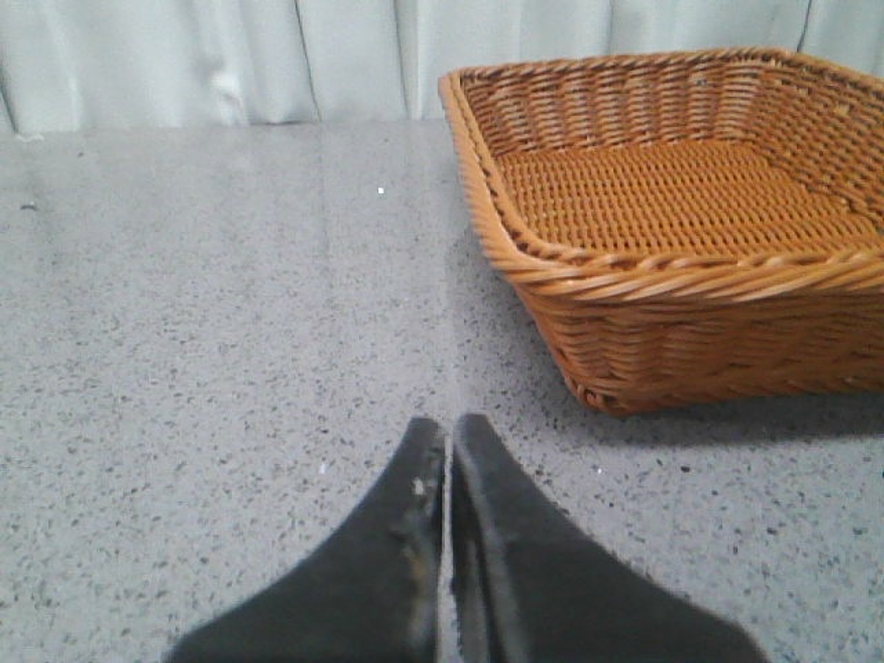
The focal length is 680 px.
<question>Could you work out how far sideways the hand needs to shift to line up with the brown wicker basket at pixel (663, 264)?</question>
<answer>0.061 m to the right</answer>
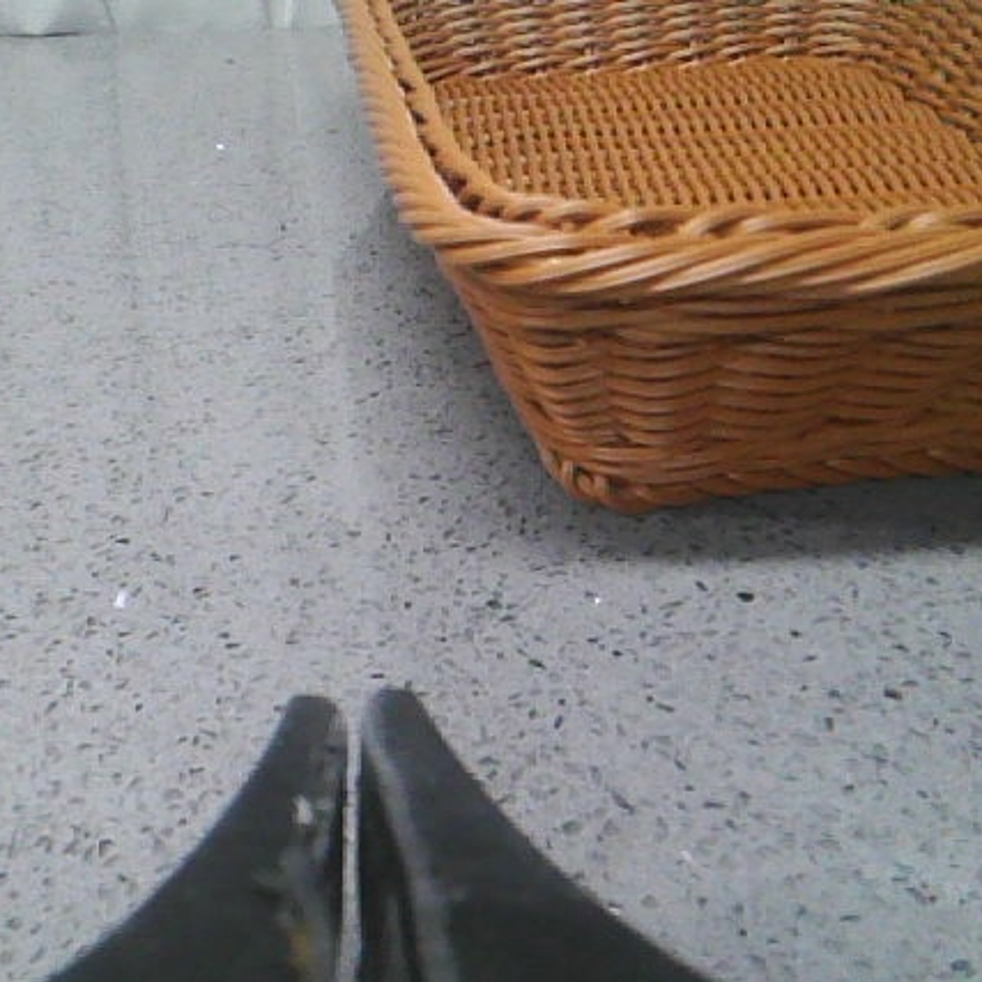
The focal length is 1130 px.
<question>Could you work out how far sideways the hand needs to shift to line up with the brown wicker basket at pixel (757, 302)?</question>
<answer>0.064 m to the right</answer>
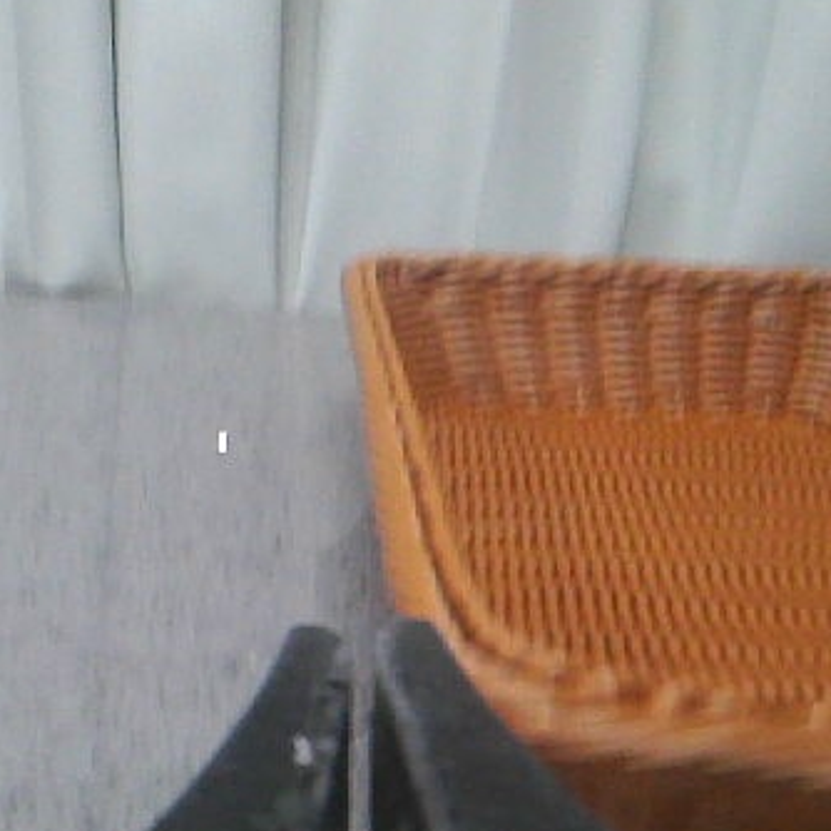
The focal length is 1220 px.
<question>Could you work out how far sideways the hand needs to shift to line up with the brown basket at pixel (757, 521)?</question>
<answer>0.139 m to the right</answer>
